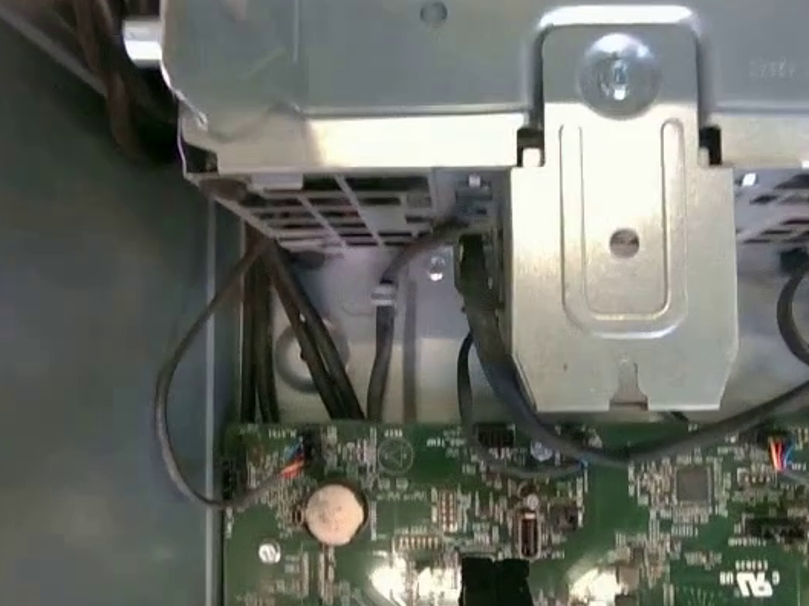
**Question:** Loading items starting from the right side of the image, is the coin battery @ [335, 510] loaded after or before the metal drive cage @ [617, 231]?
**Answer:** after

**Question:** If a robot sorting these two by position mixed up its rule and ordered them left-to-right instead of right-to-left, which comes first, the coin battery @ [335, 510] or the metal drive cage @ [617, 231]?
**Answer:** the coin battery

